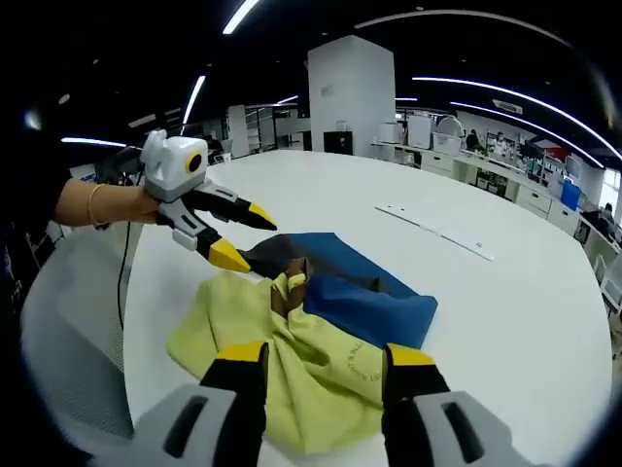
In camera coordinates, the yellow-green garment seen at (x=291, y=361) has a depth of 15.7 cm.
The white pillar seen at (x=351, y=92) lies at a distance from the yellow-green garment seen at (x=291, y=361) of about 308.2 cm.
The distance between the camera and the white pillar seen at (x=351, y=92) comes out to 219.9 cm.
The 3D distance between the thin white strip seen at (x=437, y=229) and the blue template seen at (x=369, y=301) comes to 28.4 cm.
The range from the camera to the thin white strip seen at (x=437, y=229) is 38.4 cm.
